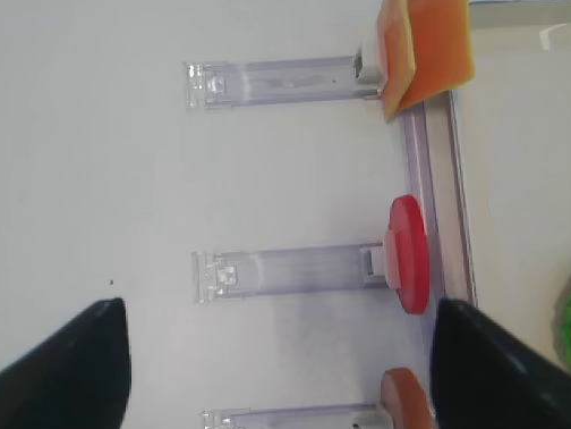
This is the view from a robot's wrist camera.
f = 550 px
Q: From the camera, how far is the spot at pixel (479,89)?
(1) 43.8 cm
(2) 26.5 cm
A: (1) 43.8 cm
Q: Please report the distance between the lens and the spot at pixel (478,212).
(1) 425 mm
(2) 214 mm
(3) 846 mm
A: (1) 425 mm
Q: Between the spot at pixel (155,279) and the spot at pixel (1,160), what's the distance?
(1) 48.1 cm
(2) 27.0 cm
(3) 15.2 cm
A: (3) 15.2 cm
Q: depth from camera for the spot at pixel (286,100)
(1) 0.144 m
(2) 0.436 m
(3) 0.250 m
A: (2) 0.436 m
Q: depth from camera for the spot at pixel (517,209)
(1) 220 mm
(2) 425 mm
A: (2) 425 mm
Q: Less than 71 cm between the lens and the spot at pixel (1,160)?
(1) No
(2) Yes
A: (2) Yes
